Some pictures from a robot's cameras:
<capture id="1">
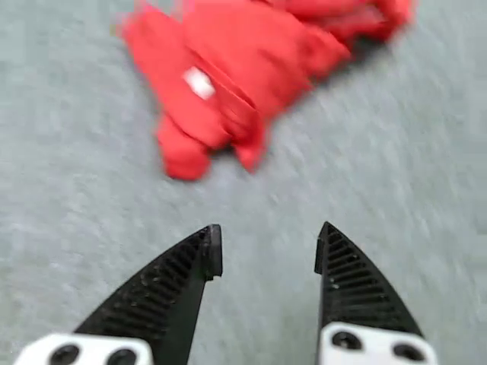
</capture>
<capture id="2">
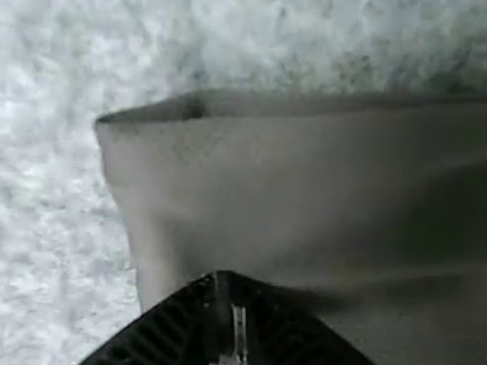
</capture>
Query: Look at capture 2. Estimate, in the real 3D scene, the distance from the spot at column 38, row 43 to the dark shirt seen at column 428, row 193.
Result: About 0.075 m.
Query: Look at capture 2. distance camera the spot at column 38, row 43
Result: Approximately 0.098 m.
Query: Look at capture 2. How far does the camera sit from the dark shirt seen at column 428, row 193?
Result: It's about 0.105 m away.
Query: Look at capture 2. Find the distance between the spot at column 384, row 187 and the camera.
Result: Its depth is about 0.104 m.
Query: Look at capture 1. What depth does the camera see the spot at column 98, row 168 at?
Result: Roughly 0.268 m.
